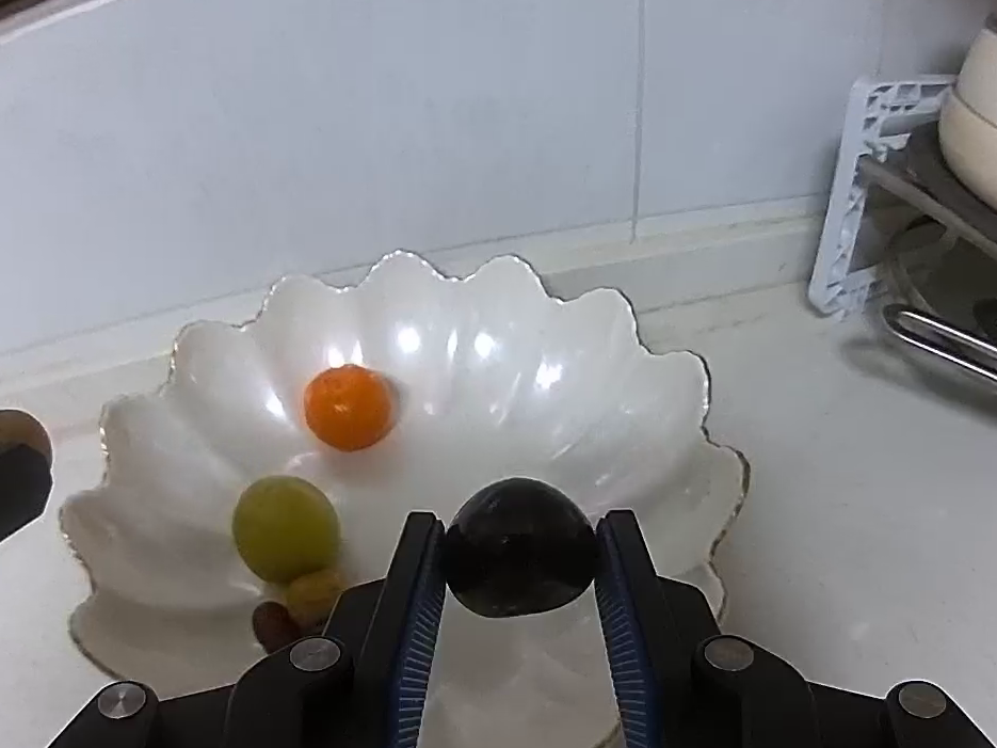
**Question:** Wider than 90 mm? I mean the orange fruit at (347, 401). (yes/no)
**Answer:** No

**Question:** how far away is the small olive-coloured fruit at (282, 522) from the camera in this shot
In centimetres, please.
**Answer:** Looks like 25.5 cm.

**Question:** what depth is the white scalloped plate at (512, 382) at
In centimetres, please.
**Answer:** Approximately 34.9 cm.

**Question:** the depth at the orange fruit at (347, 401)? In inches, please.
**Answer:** The orange fruit at (347, 401) sits about 12.8 in away.

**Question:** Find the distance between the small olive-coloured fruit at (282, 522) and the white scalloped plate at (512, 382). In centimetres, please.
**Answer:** Just about 14.4 cm.

